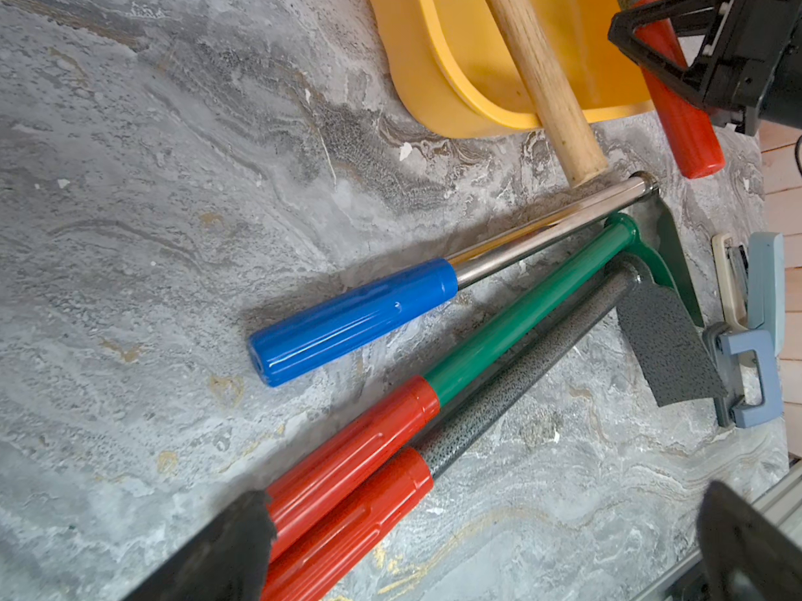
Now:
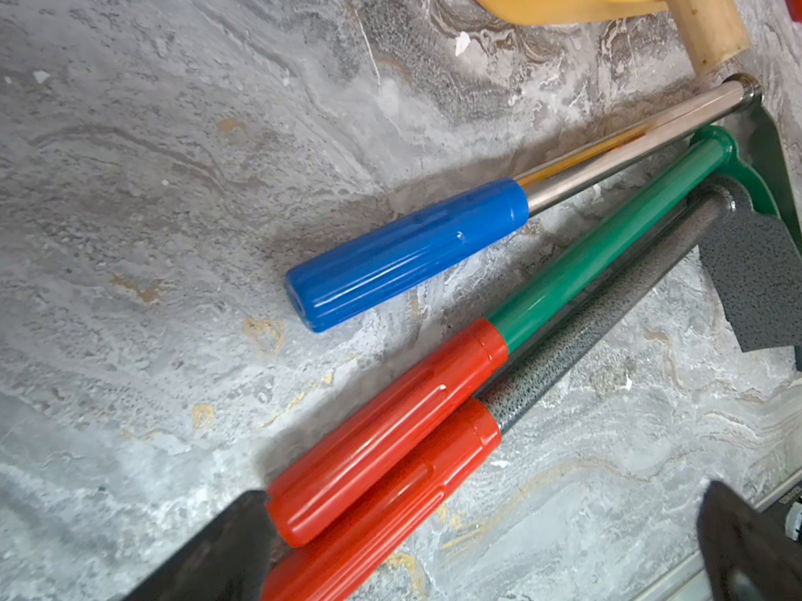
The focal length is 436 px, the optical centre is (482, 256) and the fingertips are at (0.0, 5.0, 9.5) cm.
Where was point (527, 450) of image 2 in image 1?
[462, 498]
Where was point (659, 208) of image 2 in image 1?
[574, 282]
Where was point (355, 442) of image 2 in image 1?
[301, 485]
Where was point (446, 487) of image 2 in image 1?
[382, 526]
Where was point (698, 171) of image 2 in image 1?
[607, 251]
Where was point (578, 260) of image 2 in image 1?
[503, 325]
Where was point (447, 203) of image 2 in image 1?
[388, 278]
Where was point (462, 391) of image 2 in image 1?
[397, 439]
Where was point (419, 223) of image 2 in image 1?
[363, 295]
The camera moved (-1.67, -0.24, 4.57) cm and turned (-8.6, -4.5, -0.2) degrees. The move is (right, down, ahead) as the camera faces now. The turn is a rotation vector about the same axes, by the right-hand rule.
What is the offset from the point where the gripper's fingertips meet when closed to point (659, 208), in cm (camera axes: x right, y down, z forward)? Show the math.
In image 1: (574, 282)
Lens distortion: small
With the camera's turn undone = (574, 282) rotated by (8.6, 4.5, 0.2) degrees = (611, 217)
Shift in x = 611 − 659 = -48 px
Pixels from centre = 611 − 482 = 129 px
Depth = (focal length × move right − pixels from centre × move ahead) / shift = (436 × (-1.67) − 129 × 4.57) / (-48) = (-728.12 − 589.53) / (-48) = -1317.65 / (-48) = 27.5 cm
Right of the camera ≈ 11.2 cm
Down from the camera ≈ -2.8 cm
From the fingertips = (right, down, depth) − fingertips = (11.2, -2.8, 27.5) − (0.0, 5.0, 9.5) = (11.2, -7.8, 18.0) cm
Would closing now pinch that exact spot? no
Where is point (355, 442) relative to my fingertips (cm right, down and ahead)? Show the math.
In image 1: (301, 485)
Lens distortion: small, but non-square pixels can throw off triangulation
Depth ≈ 17.1 cm
Right of the camera ≈ -5.0 cm
Down from the camera ≈ 6.8 cm
From the fingertips = (right, down, depth) − fingertips = (-5.0, 6.8, 17.1) − (0.0, 5.0, 9.5) = (-5.0, 1.8, 7.6) cm
Would closing now pinch that exact spot? no
